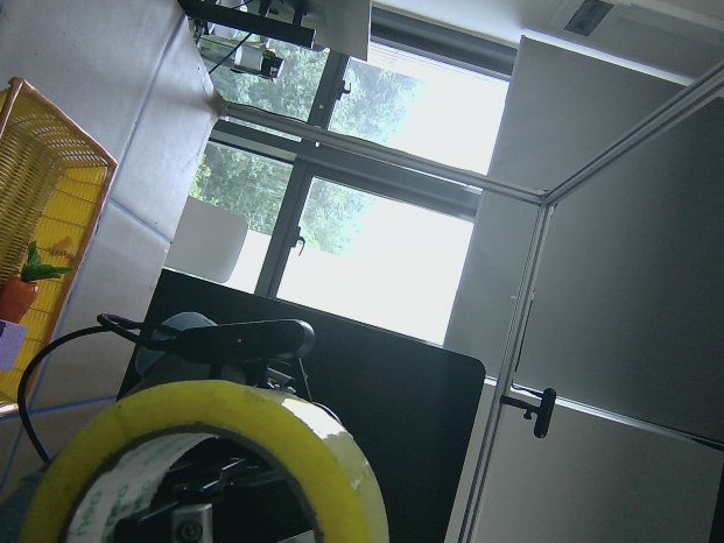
How far does the spot at pixel (7,323) lie from the point of view of this shot (metres)?
Answer:
0.68 metres
Give the depth of the spot at pixel (64,322) relative to the camera. Measure in metres.
Answer:
0.97 metres
Estimate how far from the lens the spot at pixel (611,150) is. Measure in metres.
Answer:
1.13 metres
